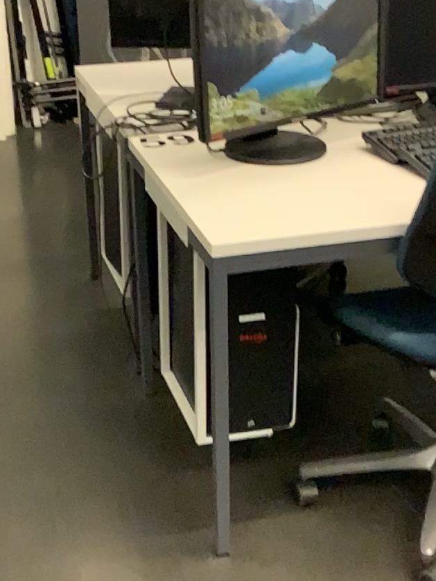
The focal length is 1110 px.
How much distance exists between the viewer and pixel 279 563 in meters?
2.37

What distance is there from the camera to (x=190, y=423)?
8.90ft

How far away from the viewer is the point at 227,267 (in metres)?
2.12

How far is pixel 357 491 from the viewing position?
2636 mm

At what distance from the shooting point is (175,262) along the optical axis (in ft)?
8.61

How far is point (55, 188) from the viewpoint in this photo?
15.3 ft

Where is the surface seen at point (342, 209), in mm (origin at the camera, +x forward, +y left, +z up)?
(2260, -252, 164)

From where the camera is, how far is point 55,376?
3.16m

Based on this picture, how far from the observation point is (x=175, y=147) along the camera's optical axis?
2.71m

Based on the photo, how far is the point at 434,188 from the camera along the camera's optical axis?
82.0 inches
